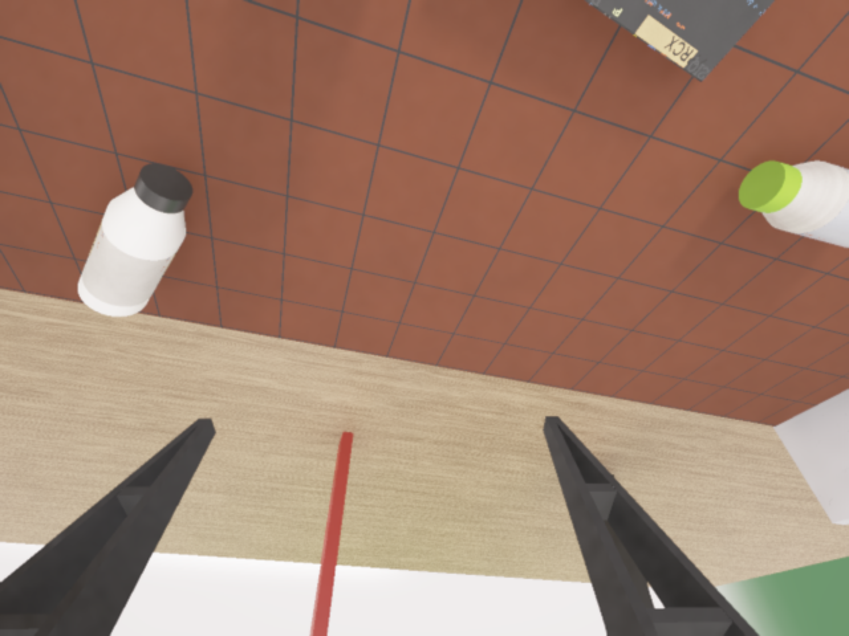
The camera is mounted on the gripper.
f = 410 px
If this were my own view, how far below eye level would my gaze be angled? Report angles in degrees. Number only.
42
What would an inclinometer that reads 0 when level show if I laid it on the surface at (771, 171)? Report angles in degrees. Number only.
90
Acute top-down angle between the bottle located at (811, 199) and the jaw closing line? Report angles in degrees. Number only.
15
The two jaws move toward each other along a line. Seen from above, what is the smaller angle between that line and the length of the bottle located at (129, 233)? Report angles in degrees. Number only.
48
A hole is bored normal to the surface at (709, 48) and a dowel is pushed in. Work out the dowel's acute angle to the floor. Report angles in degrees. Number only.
90
